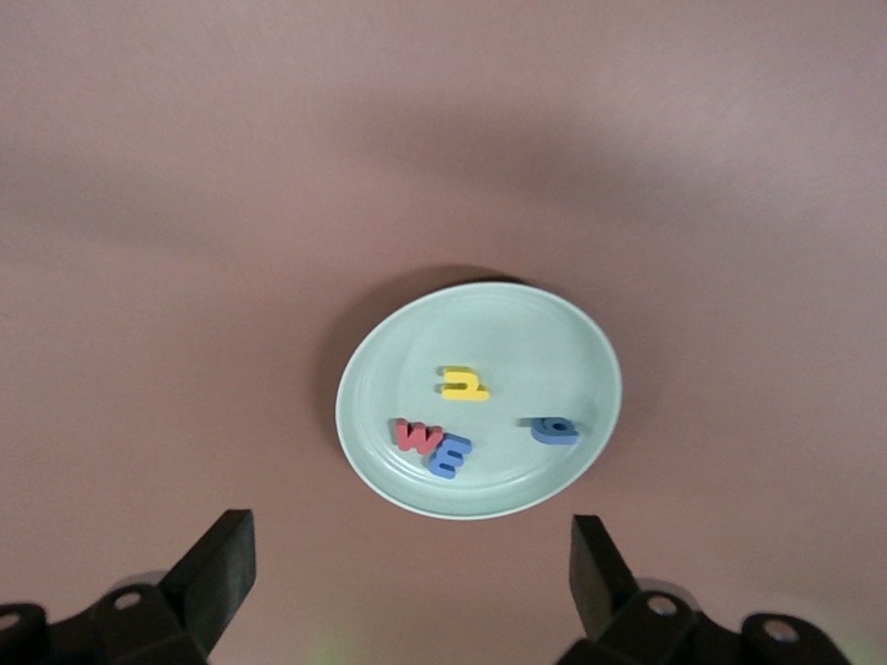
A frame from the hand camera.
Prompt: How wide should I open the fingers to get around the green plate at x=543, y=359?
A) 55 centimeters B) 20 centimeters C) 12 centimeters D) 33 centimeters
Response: B)

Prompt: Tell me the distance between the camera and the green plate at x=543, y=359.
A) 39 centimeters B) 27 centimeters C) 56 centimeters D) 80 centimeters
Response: A)

